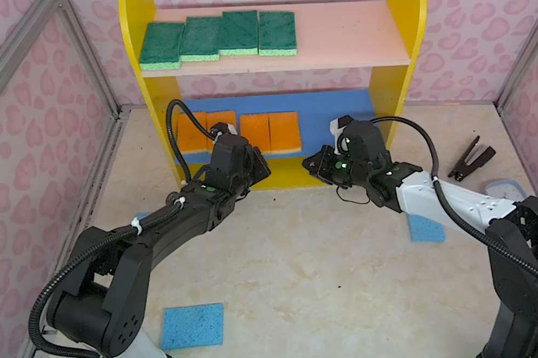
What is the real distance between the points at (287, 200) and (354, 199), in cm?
26.2
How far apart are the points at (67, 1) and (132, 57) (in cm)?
42.9
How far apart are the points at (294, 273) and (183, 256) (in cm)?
25.9
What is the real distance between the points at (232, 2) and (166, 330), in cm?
75.4
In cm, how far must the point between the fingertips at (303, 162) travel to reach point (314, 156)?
4.2
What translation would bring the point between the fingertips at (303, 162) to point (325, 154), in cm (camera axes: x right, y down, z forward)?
3.9, -2.1, -10.2
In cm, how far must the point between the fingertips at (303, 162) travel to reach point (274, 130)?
11.3
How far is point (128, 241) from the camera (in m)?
0.495
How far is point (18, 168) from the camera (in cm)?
85.3
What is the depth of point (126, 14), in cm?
66.2
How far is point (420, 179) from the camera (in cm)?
65.3
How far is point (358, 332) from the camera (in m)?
0.823
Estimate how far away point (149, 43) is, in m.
0.743
